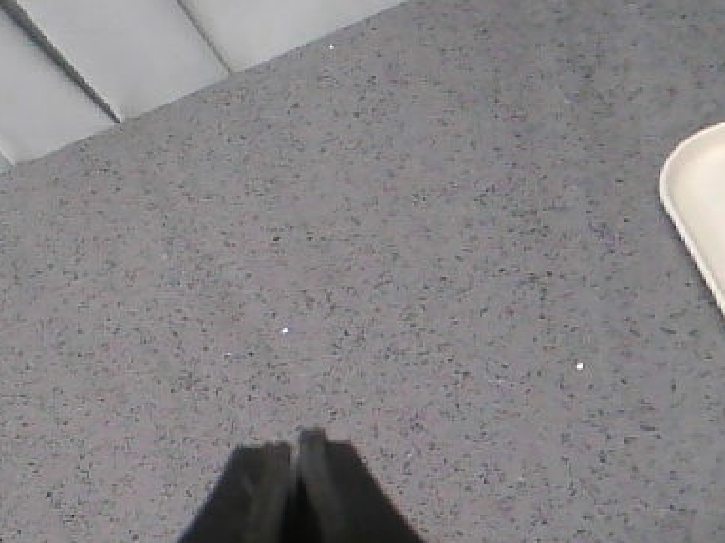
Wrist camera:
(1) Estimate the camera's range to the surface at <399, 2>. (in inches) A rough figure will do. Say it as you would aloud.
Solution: twenty-five inches
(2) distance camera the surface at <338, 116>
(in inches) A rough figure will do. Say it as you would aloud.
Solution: twenty-three inches
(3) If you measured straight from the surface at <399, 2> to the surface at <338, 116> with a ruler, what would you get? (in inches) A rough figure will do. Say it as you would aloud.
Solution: four inches
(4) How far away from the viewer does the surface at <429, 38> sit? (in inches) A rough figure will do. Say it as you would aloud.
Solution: twenty-four inches
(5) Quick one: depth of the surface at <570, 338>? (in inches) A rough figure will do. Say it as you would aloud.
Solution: eighteen inches
